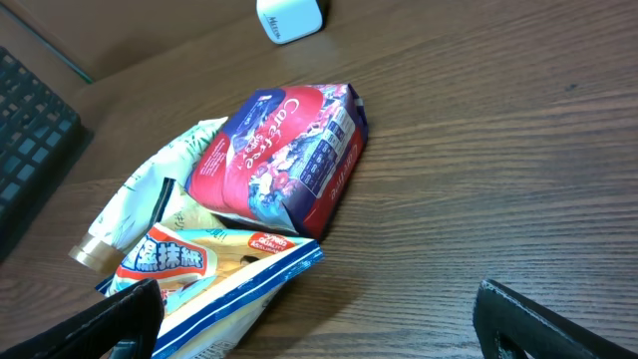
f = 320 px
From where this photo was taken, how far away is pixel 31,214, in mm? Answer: 526
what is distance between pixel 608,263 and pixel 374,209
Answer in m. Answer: 0.14
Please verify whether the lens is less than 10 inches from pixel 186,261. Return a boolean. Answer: True
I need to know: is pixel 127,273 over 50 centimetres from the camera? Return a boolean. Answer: False
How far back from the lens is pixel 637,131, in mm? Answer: 196
